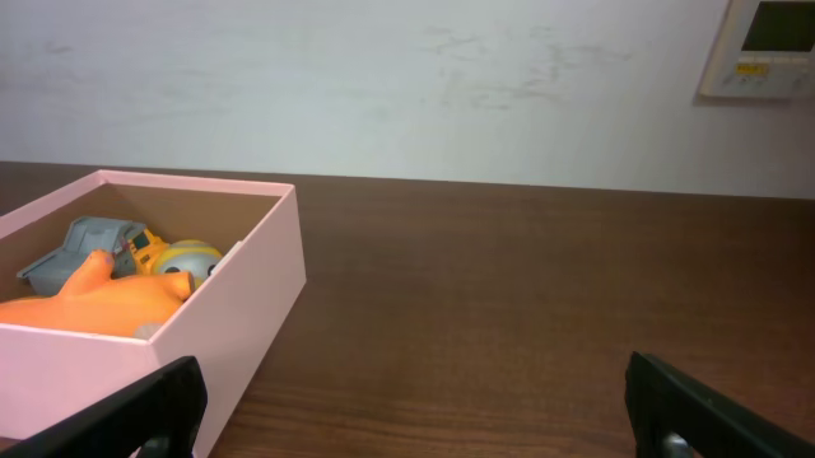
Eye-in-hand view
- Tell me whether the orange animal at 99,305 sits left of the fingers. (Y/N)
- Y
- The orange animal at 99,305: how far in front of the fingers, along the direction the hand points (mm)?
- 150 mm
